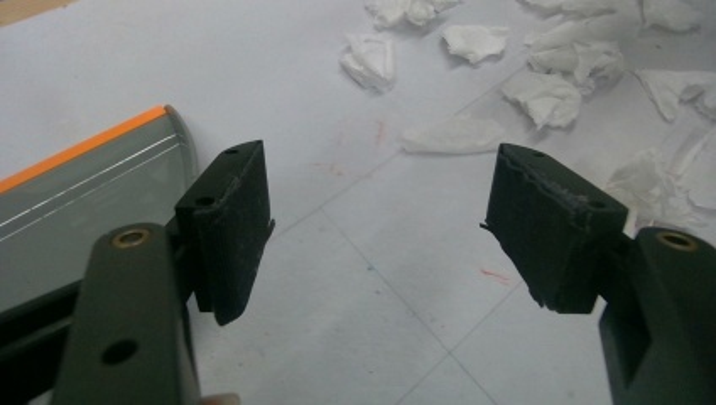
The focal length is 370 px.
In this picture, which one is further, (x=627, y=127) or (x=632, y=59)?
(x=632, y=59)

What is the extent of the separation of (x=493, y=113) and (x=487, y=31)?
0.251ft

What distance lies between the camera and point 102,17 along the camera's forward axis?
0.293 meters

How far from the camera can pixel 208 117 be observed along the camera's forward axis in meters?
0.231

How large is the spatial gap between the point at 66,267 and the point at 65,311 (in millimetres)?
145

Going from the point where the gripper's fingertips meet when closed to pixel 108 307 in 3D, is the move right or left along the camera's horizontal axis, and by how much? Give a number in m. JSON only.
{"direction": "left", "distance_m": 0.045}

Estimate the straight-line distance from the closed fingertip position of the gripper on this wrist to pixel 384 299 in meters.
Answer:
0.077

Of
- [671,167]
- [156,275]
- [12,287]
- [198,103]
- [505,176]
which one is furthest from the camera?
[198,103]

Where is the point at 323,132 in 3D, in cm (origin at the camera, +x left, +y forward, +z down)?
(2.1, 22.1, -4.2)

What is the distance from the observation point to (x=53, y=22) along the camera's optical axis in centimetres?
29.1

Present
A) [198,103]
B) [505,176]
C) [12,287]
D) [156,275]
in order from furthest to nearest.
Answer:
1. [198,103]
2. [12,287]
3. [505,176]
4. [156,275]

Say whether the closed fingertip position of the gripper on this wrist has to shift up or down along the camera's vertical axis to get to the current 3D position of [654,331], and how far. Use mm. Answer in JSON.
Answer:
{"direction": "down", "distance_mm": 25}

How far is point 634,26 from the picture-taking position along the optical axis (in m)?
0.261

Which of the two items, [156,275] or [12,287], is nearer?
[156,275]

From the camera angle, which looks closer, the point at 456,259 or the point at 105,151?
the point at 456,259

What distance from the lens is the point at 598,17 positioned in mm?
269

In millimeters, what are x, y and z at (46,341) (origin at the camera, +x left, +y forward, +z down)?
(54, 63, 24)

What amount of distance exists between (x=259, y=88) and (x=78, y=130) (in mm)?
115

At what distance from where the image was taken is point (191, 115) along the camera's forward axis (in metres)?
0.233

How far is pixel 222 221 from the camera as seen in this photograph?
78mm

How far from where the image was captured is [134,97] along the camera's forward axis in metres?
0.243

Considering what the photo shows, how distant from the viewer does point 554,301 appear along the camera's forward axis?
0.084m

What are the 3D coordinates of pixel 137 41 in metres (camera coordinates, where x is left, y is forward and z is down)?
(0.167, 0.275, -0.122)

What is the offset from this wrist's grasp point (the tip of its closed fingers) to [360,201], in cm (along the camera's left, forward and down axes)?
(0.3, 8.7, 0.4)

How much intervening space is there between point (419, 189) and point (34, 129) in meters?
0.242

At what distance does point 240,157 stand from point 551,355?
145 millimetres

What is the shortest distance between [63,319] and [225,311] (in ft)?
0.098
